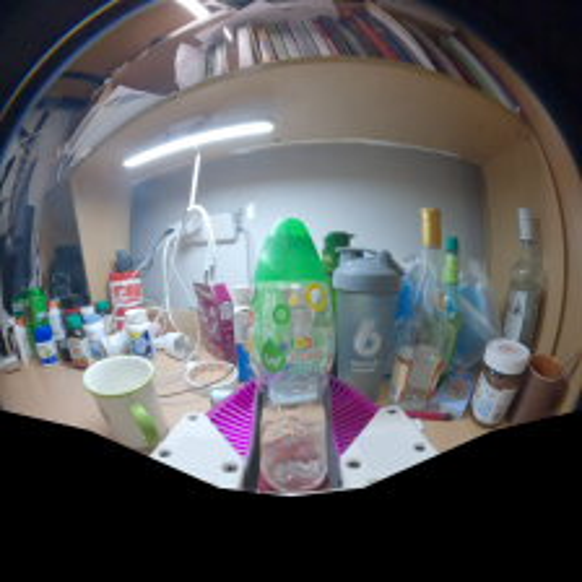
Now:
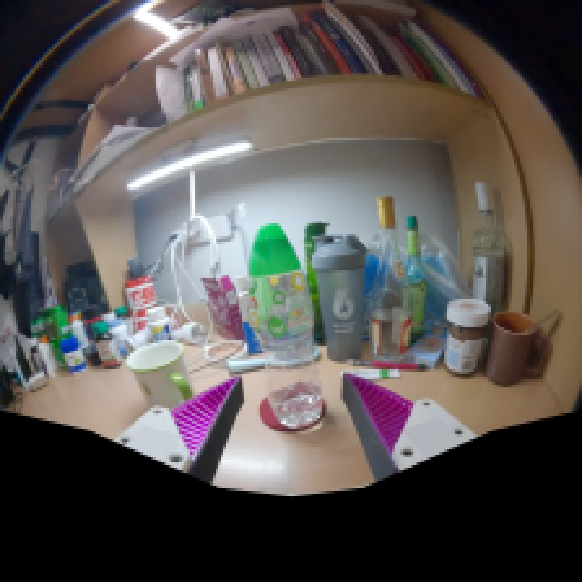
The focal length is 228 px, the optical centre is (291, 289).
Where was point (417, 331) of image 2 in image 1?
[443, 373]
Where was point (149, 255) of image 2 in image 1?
[141, 249]
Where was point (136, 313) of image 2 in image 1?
[116, 311]
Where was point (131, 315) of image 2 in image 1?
[111, 313]
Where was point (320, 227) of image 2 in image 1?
[344, 238]
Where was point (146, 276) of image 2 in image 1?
[133, 271]
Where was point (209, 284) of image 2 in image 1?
[201, 290]
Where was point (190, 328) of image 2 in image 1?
[174, 339]
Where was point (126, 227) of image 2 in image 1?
[120, 214]
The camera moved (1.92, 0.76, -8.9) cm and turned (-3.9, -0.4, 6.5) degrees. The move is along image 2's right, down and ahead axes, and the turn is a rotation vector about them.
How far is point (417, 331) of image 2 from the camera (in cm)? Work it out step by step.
Same point in image 1: (443, 373)
Lens distortion: too large to triangulate
Depth by eye ≈ 38.6 cm
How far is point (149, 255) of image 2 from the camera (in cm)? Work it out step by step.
Same point in image 1: (141, 249)
Lens distortion: too large to triangulate
Depth by eye ≈ 76.1 cm
